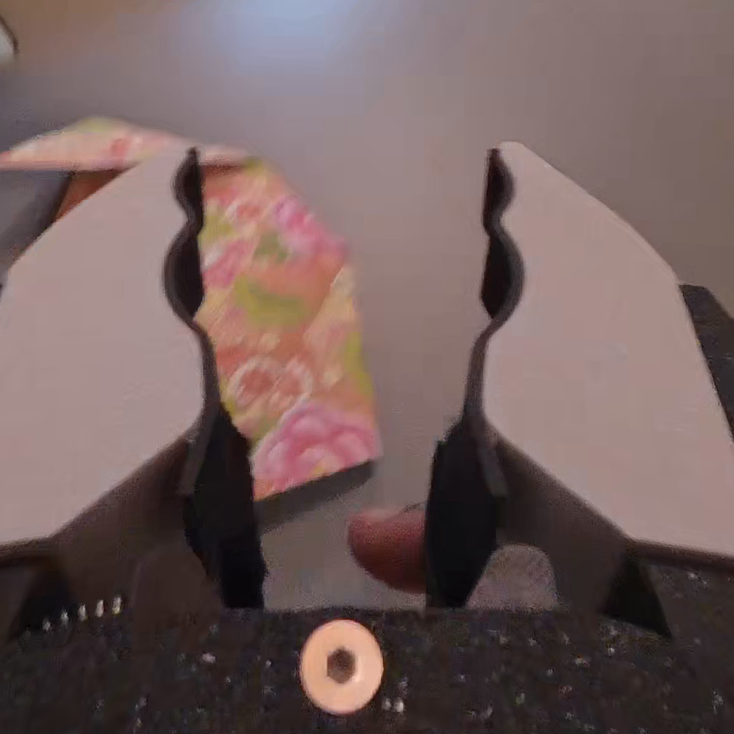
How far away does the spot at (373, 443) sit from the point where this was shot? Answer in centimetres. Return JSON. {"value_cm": 18.9}
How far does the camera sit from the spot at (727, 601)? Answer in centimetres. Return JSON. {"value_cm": 6.6}
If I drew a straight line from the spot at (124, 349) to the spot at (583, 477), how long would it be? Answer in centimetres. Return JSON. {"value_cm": 5.3}
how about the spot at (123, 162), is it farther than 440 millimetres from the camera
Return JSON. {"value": false}
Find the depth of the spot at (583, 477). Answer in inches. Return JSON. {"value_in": 2.9}
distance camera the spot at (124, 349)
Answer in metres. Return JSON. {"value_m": 0.083}
